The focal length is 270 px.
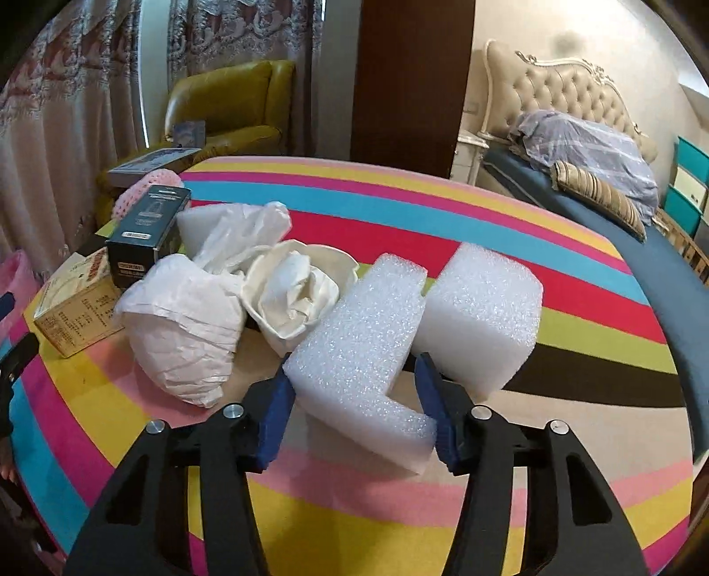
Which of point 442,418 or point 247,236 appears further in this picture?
point 247,236

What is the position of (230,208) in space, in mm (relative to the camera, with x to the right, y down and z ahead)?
(-83, -57, 161)

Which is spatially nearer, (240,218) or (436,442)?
(436,442)

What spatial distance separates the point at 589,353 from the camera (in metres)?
0.17

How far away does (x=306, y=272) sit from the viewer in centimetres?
16.4

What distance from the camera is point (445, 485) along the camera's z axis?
0.358 ft

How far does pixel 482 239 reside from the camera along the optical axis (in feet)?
0.89

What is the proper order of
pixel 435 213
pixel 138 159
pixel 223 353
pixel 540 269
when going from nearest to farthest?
pixel 223 353 < pixel 540 269 < pixel 435 213 < pixel 138 159

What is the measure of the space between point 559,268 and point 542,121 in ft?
5.17

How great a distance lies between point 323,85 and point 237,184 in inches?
56.99

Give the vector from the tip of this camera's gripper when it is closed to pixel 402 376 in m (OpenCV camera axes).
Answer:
(0.026, 0.012, 0.027)

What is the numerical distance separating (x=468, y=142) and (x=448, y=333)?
1712 mm

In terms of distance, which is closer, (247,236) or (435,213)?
(247,236)

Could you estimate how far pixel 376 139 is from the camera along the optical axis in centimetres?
67.9

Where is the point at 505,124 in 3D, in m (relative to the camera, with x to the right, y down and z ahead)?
(1.063, -1.213, 1.471)

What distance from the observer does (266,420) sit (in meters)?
0.07

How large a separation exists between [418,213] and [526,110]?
1.97m

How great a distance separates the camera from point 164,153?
984 millimetres

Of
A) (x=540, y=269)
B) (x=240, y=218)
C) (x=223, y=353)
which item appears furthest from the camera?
(x=540, y=269)

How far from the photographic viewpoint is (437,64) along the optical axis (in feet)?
1.72

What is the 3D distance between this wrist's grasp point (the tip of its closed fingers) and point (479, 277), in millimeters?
81

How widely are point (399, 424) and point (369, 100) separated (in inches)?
30.11

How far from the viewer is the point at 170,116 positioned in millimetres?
1197

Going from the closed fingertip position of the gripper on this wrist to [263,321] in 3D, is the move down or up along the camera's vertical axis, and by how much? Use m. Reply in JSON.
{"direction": "up", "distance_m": 0.021}

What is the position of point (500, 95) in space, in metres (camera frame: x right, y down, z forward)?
(0.999, -1.380, 1.336)

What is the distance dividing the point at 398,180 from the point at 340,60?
1.44 m

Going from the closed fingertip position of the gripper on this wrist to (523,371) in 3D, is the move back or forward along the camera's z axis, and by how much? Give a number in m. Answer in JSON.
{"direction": "forward", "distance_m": 0.028}
